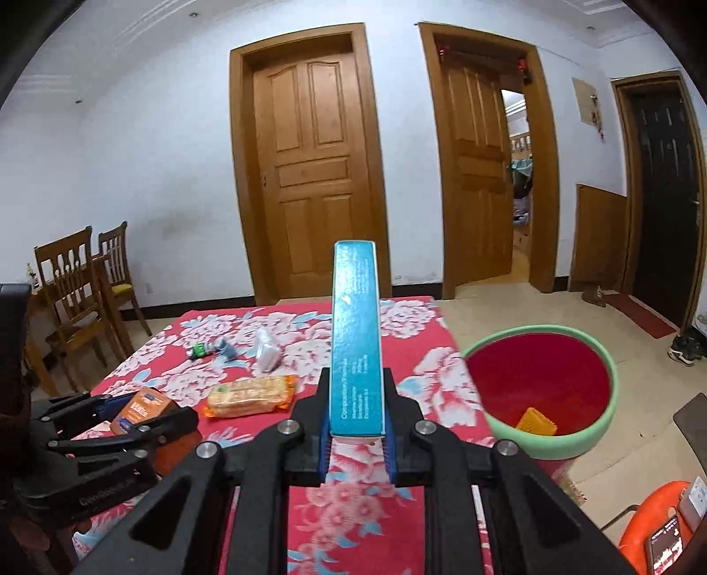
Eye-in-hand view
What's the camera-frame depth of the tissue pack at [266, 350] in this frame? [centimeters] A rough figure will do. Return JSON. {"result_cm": 32}
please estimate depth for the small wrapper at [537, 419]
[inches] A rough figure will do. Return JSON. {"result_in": 15}
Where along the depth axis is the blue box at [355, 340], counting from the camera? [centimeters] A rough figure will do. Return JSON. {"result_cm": 10}
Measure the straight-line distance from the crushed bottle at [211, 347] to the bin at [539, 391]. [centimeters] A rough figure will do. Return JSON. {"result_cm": 56}
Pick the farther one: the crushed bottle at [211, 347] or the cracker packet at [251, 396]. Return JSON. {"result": "crushed bottle"}
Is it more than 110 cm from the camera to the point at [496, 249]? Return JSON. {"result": true}
